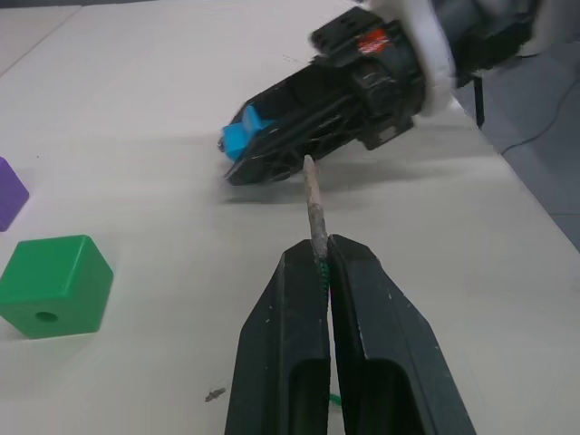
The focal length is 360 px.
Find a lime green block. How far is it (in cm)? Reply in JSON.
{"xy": [55, 281], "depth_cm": 13.0}
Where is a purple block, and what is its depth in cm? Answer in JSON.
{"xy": [14, 195], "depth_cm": 19.4}
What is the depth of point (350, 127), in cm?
17.2
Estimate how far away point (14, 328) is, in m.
0.146
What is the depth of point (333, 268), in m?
0.084
